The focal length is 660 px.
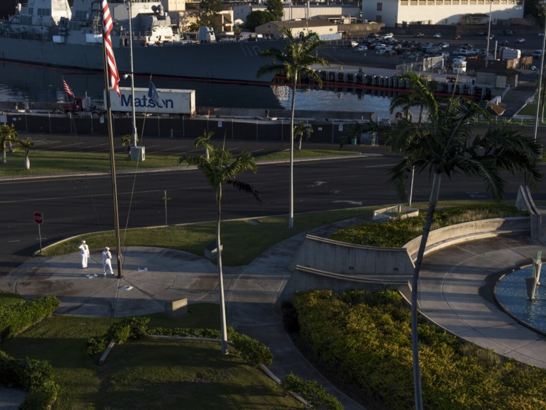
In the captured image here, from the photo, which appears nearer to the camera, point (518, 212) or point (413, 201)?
point (518, 212)

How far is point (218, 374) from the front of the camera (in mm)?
20153

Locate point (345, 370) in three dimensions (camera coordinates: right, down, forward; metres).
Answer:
(2.24, 5.09, 20.43)

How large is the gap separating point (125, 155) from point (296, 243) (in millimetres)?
24191

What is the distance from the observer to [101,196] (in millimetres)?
42371

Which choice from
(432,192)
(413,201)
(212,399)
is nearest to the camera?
(432,192)

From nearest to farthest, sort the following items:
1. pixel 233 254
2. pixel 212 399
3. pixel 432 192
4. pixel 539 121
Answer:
pixel 432 192 < pixel 212 399 < pixel 233 254 < pixel 539 121

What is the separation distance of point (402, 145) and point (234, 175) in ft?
20.4

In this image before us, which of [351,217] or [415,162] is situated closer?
[415,162]

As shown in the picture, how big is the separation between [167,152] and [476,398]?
41.9 meters

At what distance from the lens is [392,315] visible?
23271 millimetres

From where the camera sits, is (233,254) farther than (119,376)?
Yes

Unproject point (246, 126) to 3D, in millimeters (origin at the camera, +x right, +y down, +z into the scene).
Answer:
(-2417, -7229, 61069)

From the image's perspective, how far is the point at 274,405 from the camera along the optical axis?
18.6m

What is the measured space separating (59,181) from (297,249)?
21.5 metres

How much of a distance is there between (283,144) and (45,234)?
2891cm

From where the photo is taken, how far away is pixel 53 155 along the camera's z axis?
5279cm

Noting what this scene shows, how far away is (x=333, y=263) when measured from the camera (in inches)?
1083

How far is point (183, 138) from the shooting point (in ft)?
204

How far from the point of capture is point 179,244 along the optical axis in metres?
33.0

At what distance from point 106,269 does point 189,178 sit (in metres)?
18.7

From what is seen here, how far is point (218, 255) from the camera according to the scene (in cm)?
2054

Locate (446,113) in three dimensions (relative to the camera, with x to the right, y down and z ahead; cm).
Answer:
(420, -221, 1613)
